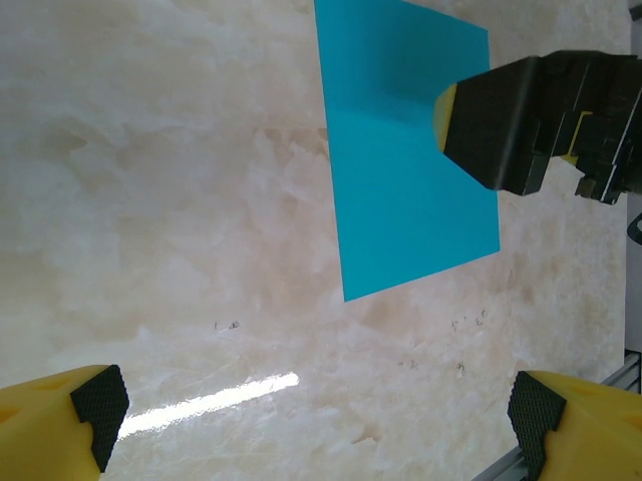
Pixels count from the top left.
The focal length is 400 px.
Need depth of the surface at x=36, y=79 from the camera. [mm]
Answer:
I'd estimate 148 millimeters.
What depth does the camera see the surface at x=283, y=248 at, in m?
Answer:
It's roughly 0.218 meters from the lens.
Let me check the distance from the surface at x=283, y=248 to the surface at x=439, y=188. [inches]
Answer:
I get 5.9 inches.
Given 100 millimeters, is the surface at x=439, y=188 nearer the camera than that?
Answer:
no
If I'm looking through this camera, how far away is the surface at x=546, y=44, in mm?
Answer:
Somewhere near 416 millimeters.
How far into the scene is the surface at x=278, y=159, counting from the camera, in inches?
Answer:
Roughly 8.4 inches.
